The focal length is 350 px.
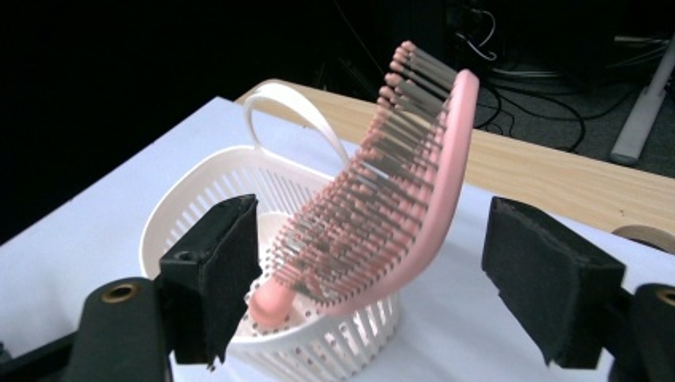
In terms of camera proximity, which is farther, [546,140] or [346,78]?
[346,78]

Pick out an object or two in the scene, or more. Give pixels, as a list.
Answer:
- hairbrush (390,198)
- basket (239,191)

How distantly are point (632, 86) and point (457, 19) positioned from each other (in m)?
0.69

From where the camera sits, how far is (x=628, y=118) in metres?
1.12

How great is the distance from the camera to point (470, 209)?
28.9 cm

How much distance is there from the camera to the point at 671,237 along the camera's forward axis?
25.6cm

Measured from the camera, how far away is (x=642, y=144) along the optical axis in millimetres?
1039

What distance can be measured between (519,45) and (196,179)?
1.63 metres

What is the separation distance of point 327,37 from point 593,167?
44.97 inches

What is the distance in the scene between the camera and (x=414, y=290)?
25.4cm

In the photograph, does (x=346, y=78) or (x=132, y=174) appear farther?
(x=346, y=78)

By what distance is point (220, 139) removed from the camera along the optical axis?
1.495 feet

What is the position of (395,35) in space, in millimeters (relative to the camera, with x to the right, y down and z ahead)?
(205, -543, 1208)

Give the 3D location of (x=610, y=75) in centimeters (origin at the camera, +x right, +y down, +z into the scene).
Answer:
(103.4, -43.5, 129.7)

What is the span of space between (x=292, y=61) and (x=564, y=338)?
50.74 inches

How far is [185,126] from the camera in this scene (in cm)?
49.7

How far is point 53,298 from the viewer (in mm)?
334
